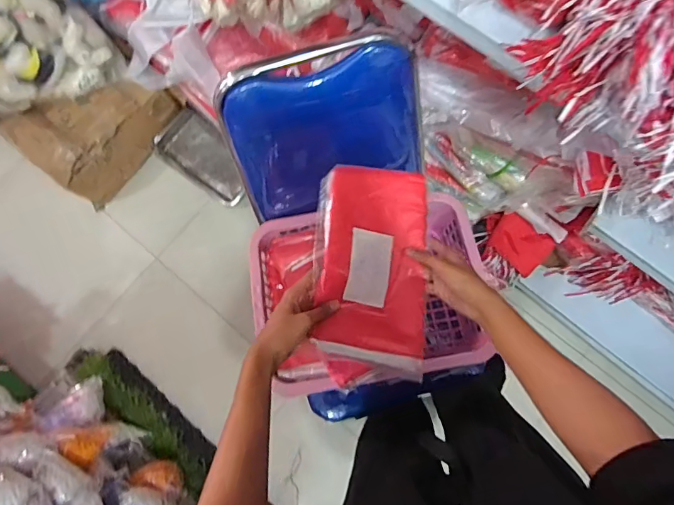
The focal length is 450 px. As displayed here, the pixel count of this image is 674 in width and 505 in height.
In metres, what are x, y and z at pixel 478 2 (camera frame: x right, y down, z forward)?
(0.209, -0.370, 0.625)

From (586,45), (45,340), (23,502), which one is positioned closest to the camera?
(586,45)

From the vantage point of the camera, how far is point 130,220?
1477 millimetres

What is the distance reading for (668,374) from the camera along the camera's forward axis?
1160 mm

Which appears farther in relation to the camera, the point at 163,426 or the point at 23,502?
the point at 163,426

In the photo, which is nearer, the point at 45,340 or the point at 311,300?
the point at 311,300

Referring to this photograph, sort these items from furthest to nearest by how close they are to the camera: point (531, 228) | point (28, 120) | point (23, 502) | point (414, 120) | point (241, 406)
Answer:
point (28, 120)
point (531, 228)
point (23, 502)
point (414, 120)
point (241, 406)

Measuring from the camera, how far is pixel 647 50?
0.503 meters

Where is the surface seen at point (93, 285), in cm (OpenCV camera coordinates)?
(-81.7, 10.3, 151.9)

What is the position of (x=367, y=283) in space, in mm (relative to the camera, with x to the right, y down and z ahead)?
(40, 39, 597)

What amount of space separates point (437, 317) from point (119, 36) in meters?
1.231

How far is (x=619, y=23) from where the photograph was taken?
524mm

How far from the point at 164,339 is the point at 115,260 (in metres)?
0.322

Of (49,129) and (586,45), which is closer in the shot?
(586,45)

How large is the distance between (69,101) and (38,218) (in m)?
0.405

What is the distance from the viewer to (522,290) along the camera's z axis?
124.9 cm

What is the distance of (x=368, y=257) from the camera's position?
23.64 inches

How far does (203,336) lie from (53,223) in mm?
614

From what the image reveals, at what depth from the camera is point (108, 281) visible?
1.540 m

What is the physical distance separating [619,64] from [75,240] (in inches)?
61.68

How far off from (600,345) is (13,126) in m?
1.756

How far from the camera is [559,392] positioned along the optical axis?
474 millimetres

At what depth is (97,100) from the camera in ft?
4.155
